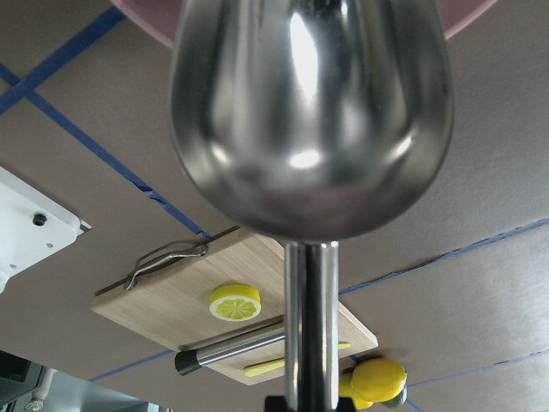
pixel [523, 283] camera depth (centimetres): 52
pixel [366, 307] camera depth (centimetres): 54
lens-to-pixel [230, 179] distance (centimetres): 10
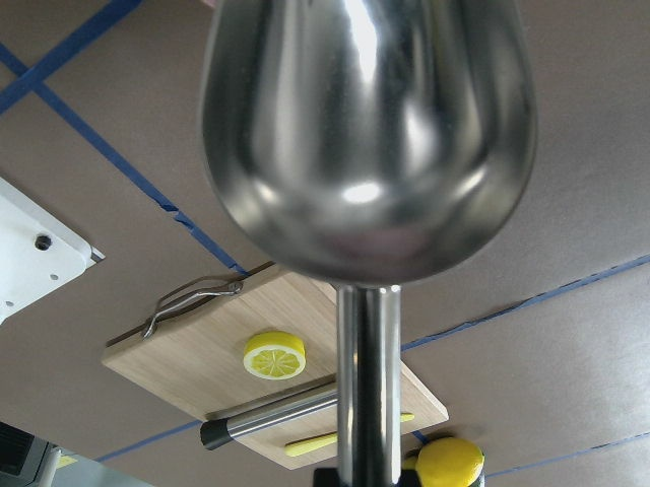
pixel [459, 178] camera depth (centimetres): 10
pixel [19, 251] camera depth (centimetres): 36
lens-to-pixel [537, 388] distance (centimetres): 57
